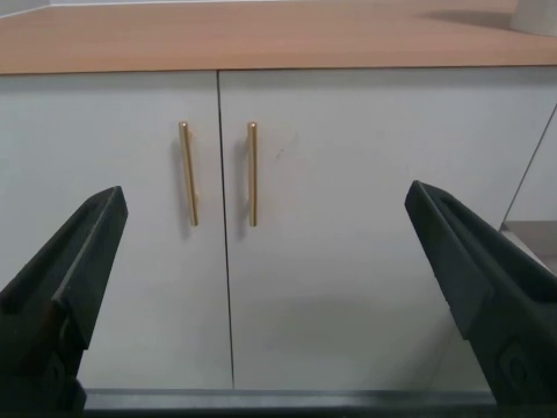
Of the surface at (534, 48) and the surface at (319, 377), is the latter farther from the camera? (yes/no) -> Yes.
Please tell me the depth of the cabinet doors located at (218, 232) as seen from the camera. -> 20.4in.
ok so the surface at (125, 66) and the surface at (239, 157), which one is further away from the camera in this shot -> The surface at (239, 157).
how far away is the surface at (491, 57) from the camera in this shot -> 16.6in.
